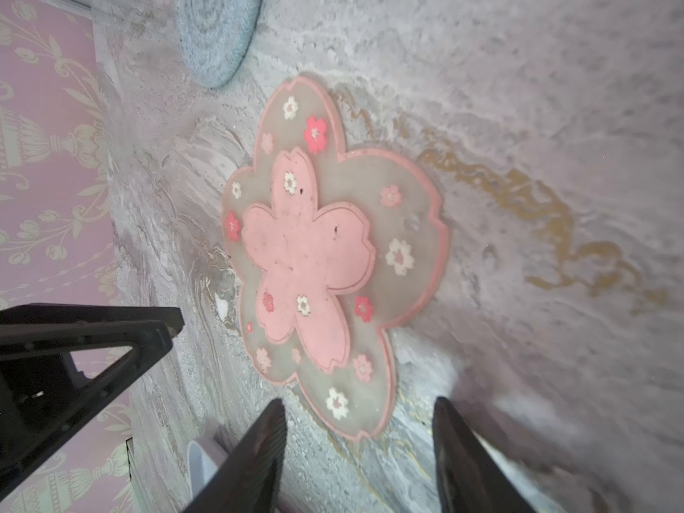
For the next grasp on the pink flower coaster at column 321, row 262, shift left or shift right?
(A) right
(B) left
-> B
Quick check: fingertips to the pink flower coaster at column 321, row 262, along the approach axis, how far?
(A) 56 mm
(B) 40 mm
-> A
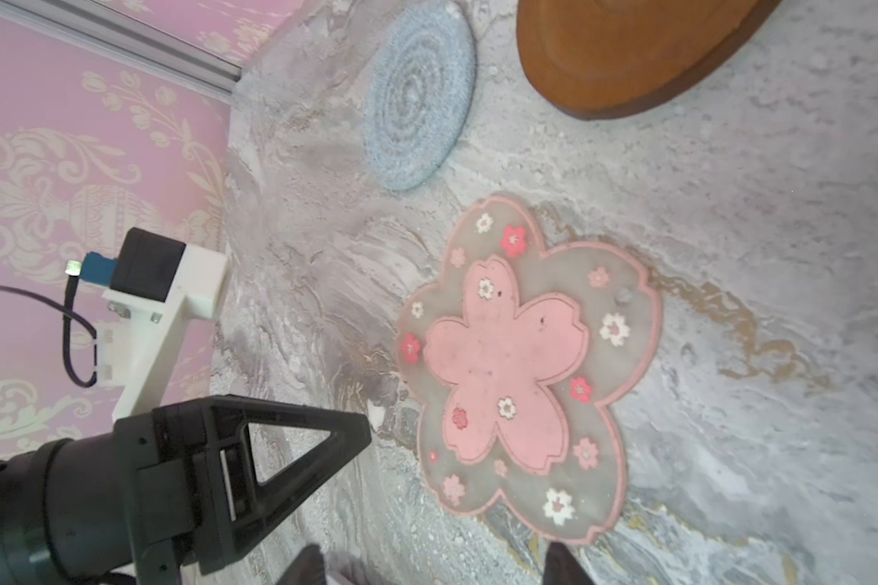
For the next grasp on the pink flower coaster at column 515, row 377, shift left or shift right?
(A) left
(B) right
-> B
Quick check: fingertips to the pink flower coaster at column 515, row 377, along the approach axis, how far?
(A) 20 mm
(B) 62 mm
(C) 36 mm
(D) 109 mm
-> D
